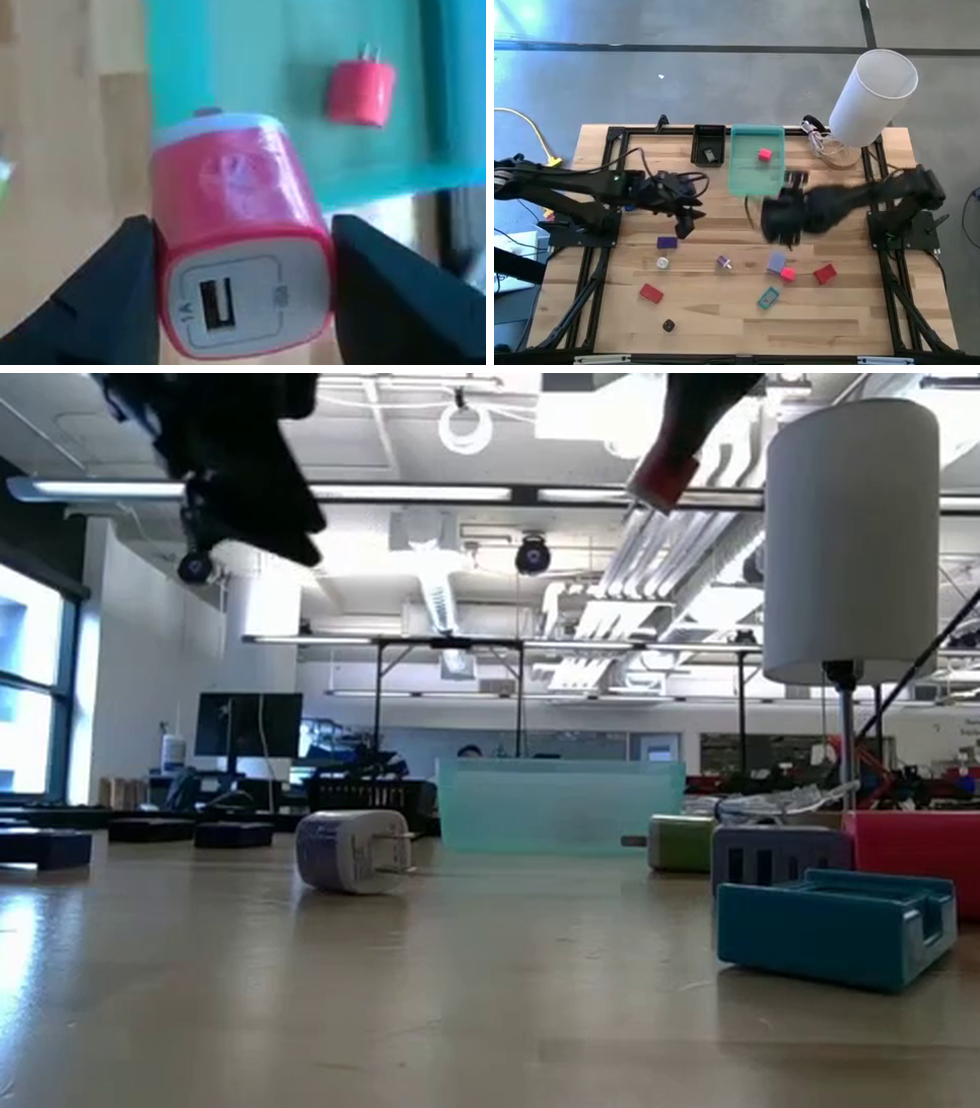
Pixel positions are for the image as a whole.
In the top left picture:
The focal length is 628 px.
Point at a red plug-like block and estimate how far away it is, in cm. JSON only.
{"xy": [236, 229], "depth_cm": 9.3}
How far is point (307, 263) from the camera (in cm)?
9.5
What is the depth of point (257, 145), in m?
0.11
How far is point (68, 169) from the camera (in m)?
0.34
